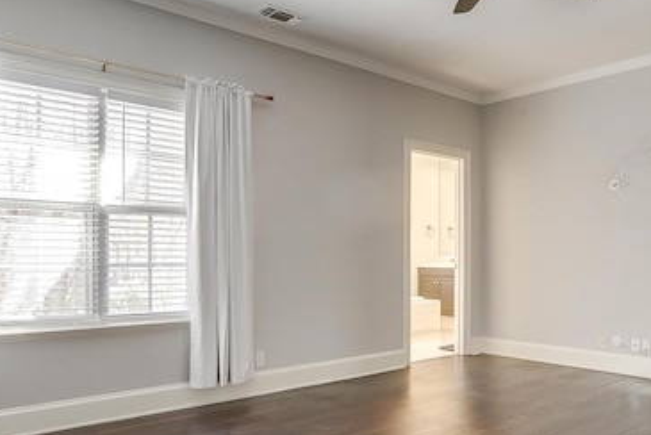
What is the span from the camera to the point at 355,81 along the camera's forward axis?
5.16 meters

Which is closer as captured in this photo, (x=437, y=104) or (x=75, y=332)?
(x=75, y=332)

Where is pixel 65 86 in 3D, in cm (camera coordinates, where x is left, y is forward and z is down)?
(166, 375, -83)

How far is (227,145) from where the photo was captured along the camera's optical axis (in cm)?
424

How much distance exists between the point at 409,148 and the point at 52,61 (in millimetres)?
3186

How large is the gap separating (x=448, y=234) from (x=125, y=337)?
665 centimetres

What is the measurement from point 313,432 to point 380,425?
46cm

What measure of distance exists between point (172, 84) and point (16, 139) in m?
1.10

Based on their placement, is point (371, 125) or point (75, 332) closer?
point (75, 332)

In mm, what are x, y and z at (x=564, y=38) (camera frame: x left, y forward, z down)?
(-2055, 4469, -1523)

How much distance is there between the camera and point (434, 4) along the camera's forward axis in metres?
3.99

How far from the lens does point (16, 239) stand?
11.5 feet

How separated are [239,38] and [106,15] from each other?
3.20 ft

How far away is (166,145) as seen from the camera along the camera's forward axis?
4.13 m

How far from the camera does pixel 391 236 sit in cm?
531

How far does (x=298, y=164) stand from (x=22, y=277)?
2211 millimetres

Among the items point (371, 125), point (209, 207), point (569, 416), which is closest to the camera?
point (569, 416)

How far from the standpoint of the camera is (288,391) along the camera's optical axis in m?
4.42

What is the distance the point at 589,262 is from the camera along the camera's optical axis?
16.6 ft

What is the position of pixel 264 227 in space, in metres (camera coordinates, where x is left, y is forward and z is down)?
(0.48, 4.48, 0.10)

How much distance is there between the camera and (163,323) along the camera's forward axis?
13.0ft

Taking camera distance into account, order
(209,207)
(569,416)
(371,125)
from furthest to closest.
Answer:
(371,125)
(209,207)
(569,416)

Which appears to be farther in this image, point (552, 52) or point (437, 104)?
point (437, 104)
